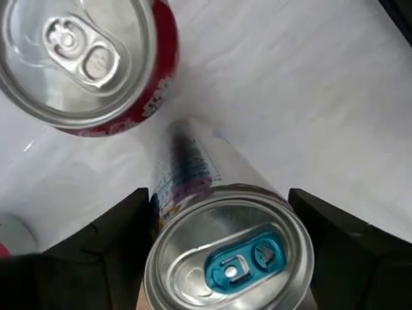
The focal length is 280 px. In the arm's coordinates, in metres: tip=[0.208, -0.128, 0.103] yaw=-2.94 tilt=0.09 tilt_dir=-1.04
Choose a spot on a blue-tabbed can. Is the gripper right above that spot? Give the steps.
Blue-tabbed can: pixel (227, 252)
Where the gripper would land: (225, 203)
Gap right in the image ≈ -0.001 m
Gap up in the image ≈ -0.002 m
Image right, in the arm's axes = (cos(yaw), sin(yaw)) = (cos(-2.94), sin(-2.94)) = (-0.980, -0.200)
Image up, in the arm's axes = (-sin(yaw), cos(yaw)) = (0.200, -0.980)
Move = gap right × image right + gap up × image up = -0.001 × (-0.980, -0.200) + (-0.002) × (0.200, -0.980) = (0.001, 0.002) m
Target = tip + move = (0.208, -0.128) + (0.001, 0.002) = (0.209, -0.126) m
Distance to move = √(0.001² + 0.002²) = 0.002 m
Lined up (within 0.02 m)? 0.002 < 0.02, so yes
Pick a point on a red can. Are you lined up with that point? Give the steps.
Red can: pixel (79, 60)
Where the gripper would land: (225, 203)
Gap right in the image ≈ -0.046 m
Gap up in the image ≈ 0.052 m
Image right, in the arm's axes = (cos(yaw), sin(yaw)) = (cos(-2.94), sin(-2.94)) = (-0.980, -0.200)
Image up, in the arm's axes = (-sin(yaw), cos(yaw)) = (0.200, -0.980)
Move = gap right × image right + gap up × image up = -0.046 × (-0.980, -0.200) + 0.052 × (0.200, -0.980) = (0.055, -0.042) m
Target = tip + move = (0.208, -0.128) + (0.055, -0.042) = (0.263, -0.170) m
Distance to move = √(0.055² + (-0.042)²) = 0.069 m
Lined up (within 0.02 m)? 0.069 ≥ 0.02, so no
